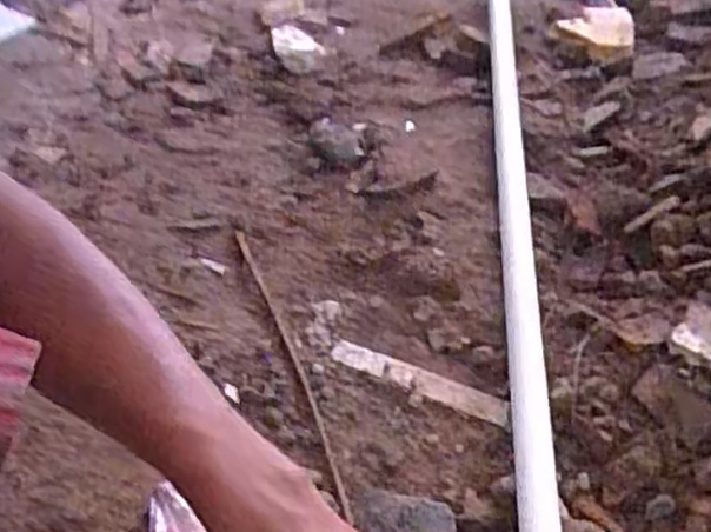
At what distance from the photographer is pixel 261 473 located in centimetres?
36.8

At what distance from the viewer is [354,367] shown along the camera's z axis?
0.835m

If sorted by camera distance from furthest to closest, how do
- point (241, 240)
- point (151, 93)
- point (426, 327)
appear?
point (151, 93)
point (241, 240)
point (426, 327)

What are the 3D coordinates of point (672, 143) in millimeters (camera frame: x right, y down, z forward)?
(384, -149, 1081)

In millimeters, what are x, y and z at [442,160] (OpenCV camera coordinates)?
(106, -130, 1089)

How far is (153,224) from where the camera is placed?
0.944 m

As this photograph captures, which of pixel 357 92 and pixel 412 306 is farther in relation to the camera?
pixel 357 92

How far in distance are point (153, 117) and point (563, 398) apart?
0.636m

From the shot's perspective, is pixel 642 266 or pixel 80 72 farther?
pixel 80 72

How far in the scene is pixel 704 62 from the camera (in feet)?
4.038

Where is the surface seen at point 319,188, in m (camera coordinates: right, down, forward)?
(-0.042, -0.090, 1.031)

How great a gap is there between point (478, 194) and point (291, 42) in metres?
0.442

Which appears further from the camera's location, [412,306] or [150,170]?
[150,170]

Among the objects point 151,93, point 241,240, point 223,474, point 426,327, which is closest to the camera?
point 223,474

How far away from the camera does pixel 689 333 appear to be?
771 millimetres

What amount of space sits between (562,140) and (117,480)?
0.734 metres

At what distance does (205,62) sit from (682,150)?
640 millimetres

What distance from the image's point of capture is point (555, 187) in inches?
41.46

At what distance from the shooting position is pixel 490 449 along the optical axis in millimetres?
771

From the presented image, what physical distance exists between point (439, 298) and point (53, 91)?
0.619 meters

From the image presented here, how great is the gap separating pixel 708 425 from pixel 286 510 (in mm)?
486

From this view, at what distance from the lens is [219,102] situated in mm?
1155

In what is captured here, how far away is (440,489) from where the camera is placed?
74.2cm
